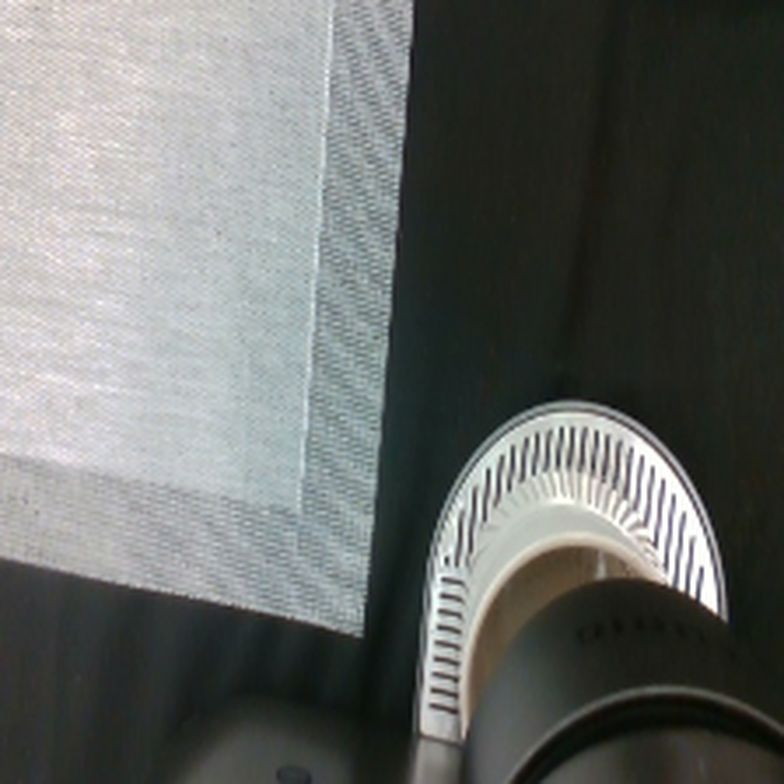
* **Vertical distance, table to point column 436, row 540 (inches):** 1.0
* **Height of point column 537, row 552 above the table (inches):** 4.3
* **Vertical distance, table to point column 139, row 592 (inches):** 0.0
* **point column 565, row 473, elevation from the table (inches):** 1.0
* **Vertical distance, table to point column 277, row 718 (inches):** 1.2
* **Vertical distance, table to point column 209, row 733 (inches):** 1.9
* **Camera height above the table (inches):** 18.0
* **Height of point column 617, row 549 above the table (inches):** 4.1
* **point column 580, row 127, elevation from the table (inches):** 0.0
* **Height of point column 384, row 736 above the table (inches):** 1.0
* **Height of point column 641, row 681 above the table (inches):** 10.1
